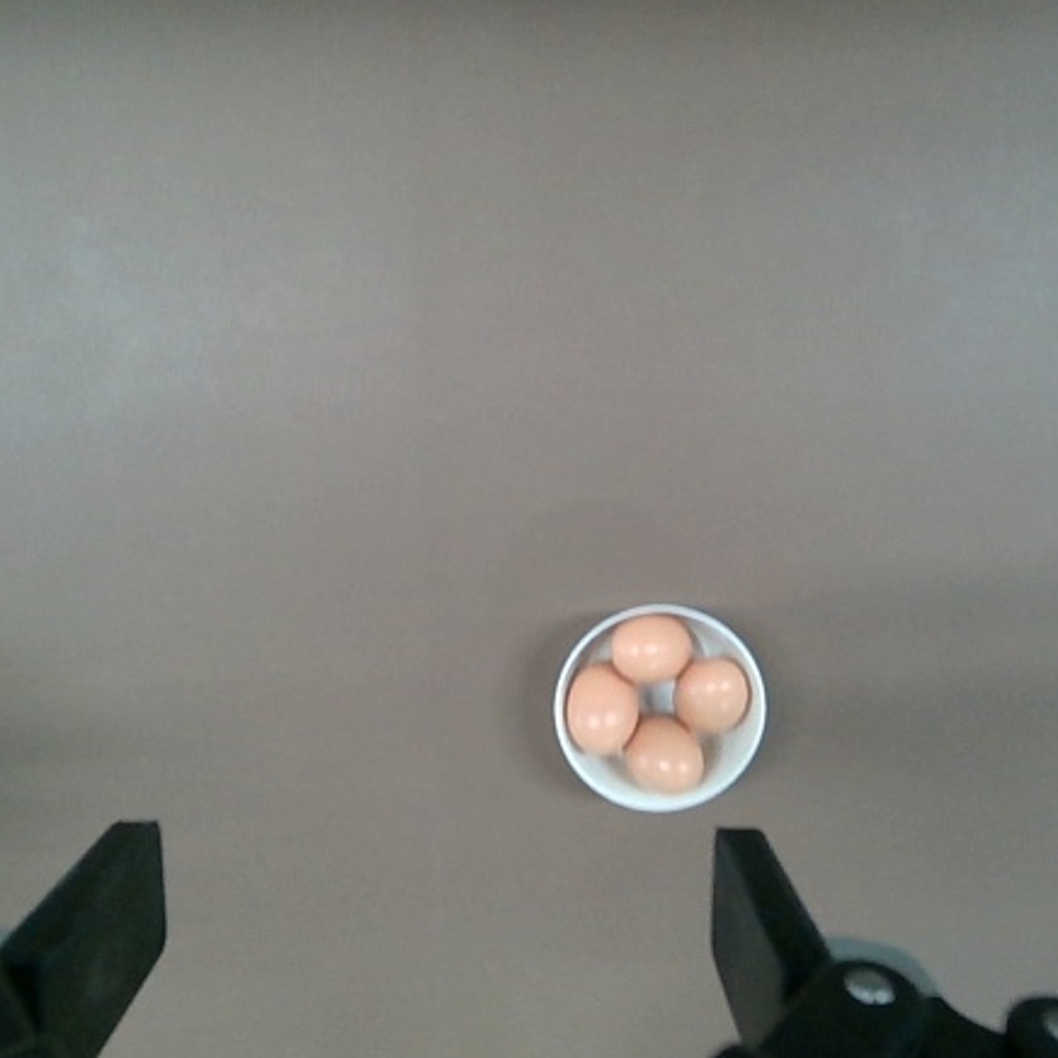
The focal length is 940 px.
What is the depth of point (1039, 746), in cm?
57.0
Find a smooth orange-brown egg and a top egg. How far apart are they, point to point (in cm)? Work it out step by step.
Smooth orange-brown egg: at (603, 697), depth: about 53.0 cm
Top egg: at (651, 646), depth: about 52.2 cm
Difference in the image plane: about 4.0 cm
Depth difference = 53.0 - 52.2 = 0.8 cm
Distance = sqrt(difference in the image plane^2 + depth difference^2) = sqrt(4.0^2 + 0.8^2) = 4.1 cm
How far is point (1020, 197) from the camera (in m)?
0.537
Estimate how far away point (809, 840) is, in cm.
58.2
